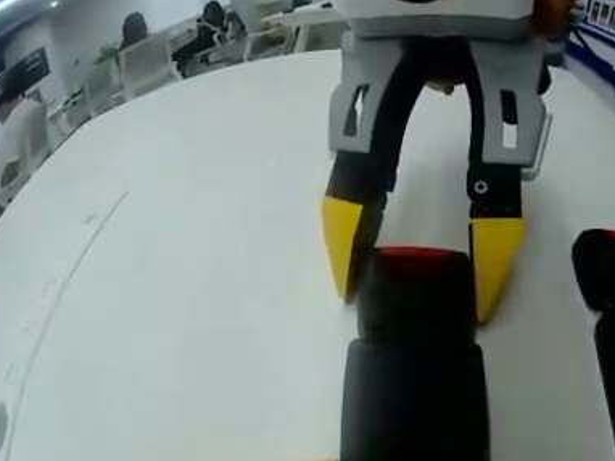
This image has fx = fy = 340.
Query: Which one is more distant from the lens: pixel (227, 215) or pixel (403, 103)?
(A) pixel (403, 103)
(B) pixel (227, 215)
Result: (B) pixel (227, 215)
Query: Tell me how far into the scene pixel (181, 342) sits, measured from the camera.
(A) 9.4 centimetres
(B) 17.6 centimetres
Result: (B) 17.6 centimetres
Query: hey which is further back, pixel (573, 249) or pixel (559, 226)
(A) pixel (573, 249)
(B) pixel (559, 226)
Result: (B) pixel (559, 226)
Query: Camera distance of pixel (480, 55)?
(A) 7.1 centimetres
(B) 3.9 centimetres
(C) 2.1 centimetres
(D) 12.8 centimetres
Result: (D) 12.8 centimetres
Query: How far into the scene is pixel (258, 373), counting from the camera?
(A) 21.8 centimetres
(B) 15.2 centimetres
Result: (B) 15.2 centimetres
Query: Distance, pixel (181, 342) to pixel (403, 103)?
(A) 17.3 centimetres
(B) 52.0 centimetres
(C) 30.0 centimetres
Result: (A) 17.3 centimetres
